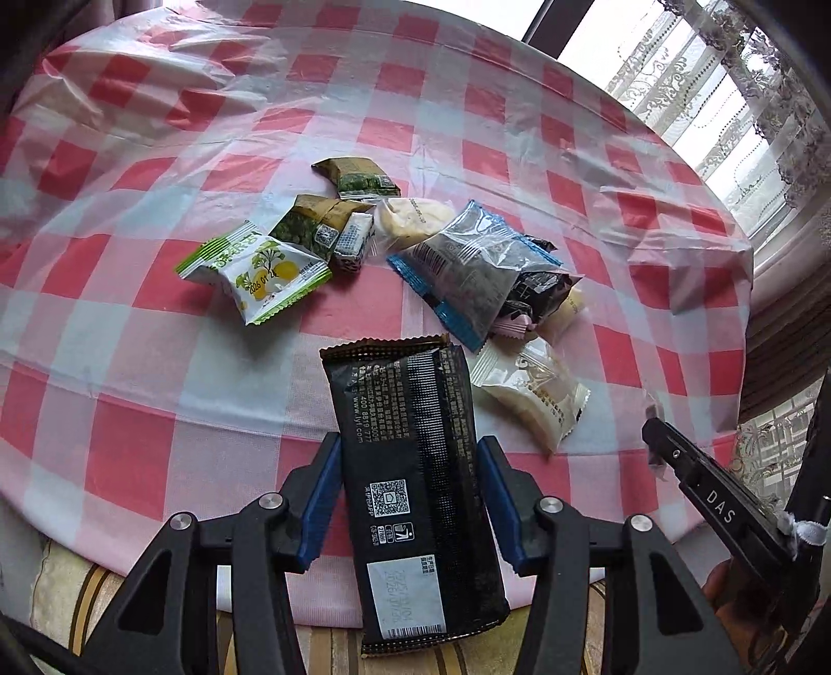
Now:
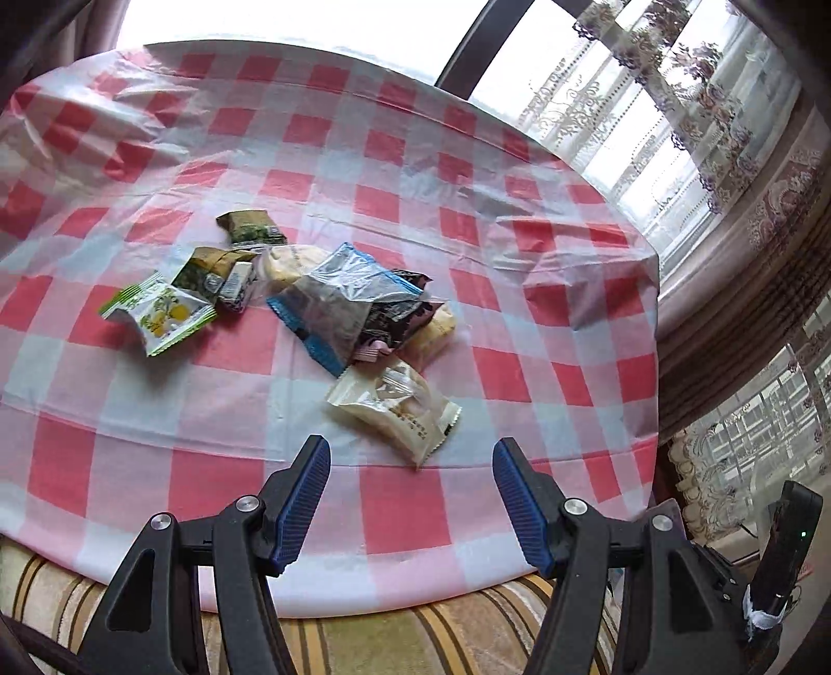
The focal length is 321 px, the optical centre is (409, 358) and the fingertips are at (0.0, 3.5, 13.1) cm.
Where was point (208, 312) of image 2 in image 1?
[321, 270]
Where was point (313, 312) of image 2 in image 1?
[450, 277]
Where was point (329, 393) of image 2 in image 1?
[469, 371]
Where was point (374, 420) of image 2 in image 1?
[515, 403]
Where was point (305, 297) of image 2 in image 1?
[439, 258]
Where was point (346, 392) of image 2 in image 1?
[488, 371]
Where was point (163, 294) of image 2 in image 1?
[264, 248]
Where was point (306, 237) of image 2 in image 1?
[418, 190]
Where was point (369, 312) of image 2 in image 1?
[515, 281]
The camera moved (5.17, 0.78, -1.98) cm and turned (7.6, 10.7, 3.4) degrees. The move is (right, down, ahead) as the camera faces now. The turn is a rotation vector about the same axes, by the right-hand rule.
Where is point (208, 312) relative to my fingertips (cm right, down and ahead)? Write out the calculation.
Same point in image 1: (321, 270)
Lens distortion: too large to triangulate
Depth by eye ~ 18.0 cm
Right of the camera ~ -13.3 cm
Down from the camera ~ -3.1 cm
Offset = (right, down, depth) - fingertips = (-13.3, -3.1, 18.0) - (0.0, 3.5, 13.1) = (-13.3, -6.6, 4.9) cm
Between the fingers? no
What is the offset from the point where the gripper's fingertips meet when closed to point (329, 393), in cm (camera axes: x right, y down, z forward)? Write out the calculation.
Same point in image 1: (469, 371)
Lens distortion: small
Corrected for the turn = (469, 371) rotated by (-7.6, -10.7, -3.4) degrees = (411, 412)
Disparity in x = 411 - 329 = 82 px
Pixels from centre = 411 - 409 = 2 px
Depth = (focal length * move right - pixels from centre * move ahead) / disparity = (321 * 5.17 - 2 * (-1.98)) / 82 = (1659.57 - (-3.96)) / 82 = 1663.53 / 82 = 20.3 cm
Right of the camera ~ -5.2 cm
Down from the camera ~ 2.2 cm
Offset = (right, down, depth) - fingertips = (-5.2, 2.2, 20.3) - (0.0, 3.5, 13.1) = (-5.2, -1.3, 7.2) cm
Between the fingers? no
